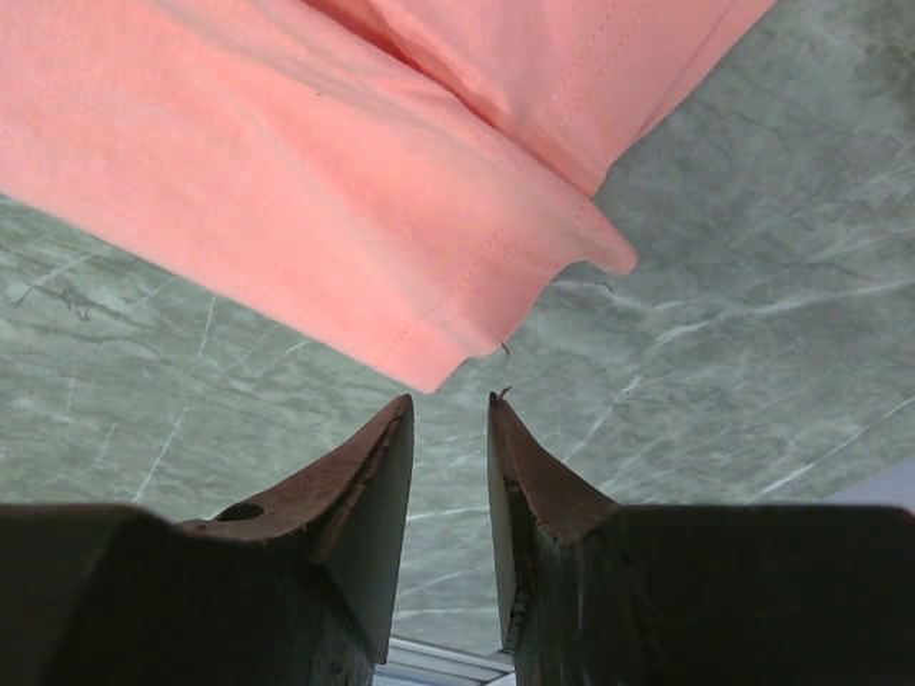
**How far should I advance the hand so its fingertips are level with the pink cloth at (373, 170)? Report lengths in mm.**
About 62 millimetres along the axis.

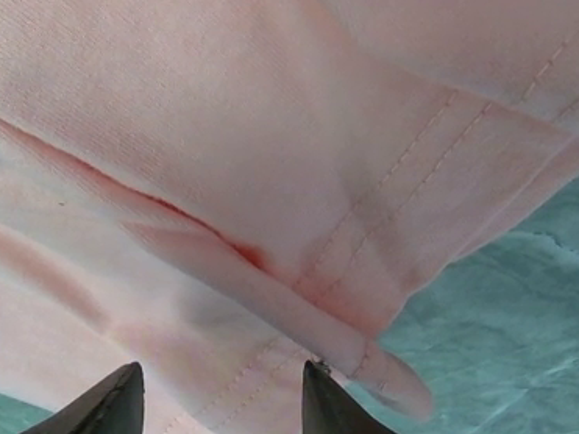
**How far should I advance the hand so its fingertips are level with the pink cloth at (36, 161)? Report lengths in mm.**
About 9 millimetres along the axis.

